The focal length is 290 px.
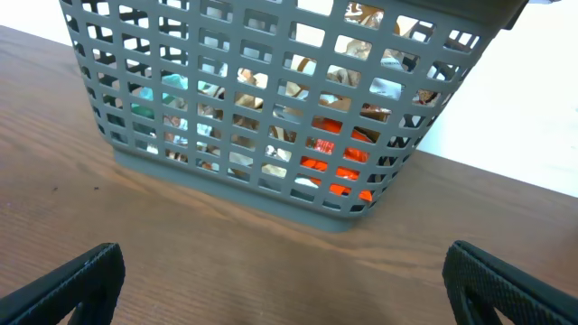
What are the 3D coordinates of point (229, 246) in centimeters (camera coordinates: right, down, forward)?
(-5.9, 8.9, 30.5)

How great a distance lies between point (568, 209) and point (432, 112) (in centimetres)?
51.9

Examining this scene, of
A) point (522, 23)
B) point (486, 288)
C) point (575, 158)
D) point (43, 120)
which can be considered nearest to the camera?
point (486, 288)

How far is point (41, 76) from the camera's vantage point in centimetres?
51.2

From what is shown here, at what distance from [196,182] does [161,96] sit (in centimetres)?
11.6

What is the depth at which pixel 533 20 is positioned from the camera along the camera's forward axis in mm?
472

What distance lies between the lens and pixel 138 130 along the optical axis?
1.058 ft

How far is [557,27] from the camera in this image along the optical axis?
1.539ft

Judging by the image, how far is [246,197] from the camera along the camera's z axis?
0.350 meters

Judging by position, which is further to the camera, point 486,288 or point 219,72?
point 219,72

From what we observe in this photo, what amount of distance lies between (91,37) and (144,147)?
4.77 inches

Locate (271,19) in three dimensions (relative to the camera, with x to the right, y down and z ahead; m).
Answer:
(-0.012, -0.113, 0.233)

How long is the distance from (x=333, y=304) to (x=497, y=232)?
1.021ft

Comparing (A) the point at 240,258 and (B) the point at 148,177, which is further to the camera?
(B) the point at 148,177

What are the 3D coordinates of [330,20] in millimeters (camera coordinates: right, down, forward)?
(31, -101, 209)

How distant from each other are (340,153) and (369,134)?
0.032 meters

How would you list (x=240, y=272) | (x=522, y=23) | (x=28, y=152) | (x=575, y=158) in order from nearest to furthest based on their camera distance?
(x=240, y=272) < (x=28, y=152) < (x=522, y=23) < (x=575, y=158)

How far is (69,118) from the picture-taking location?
42.6 cm

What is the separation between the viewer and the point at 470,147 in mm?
591

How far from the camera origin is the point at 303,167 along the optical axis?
293 millimetres

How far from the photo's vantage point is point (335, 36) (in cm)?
21.4

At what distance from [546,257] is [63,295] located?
545mm

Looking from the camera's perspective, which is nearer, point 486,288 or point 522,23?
point 486,288
